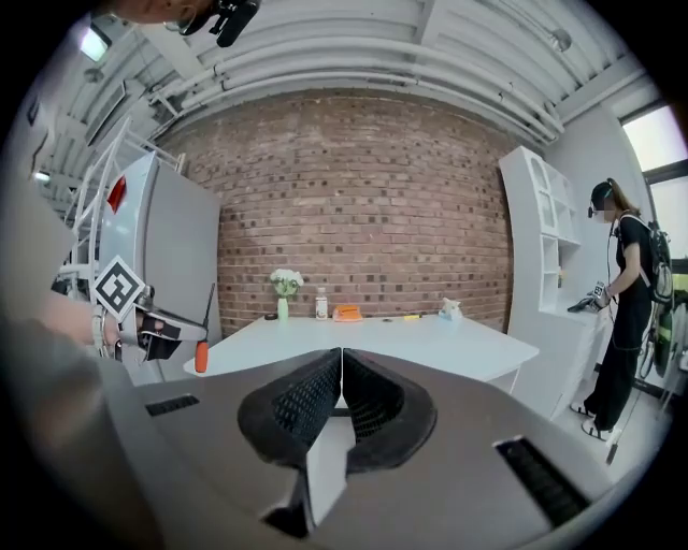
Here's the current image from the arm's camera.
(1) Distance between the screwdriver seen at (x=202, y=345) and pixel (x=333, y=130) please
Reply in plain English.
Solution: About 51.1 inches.
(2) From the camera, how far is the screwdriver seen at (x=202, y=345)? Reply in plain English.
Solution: It's 8.3 inches away.
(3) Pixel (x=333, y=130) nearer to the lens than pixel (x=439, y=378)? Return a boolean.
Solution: False
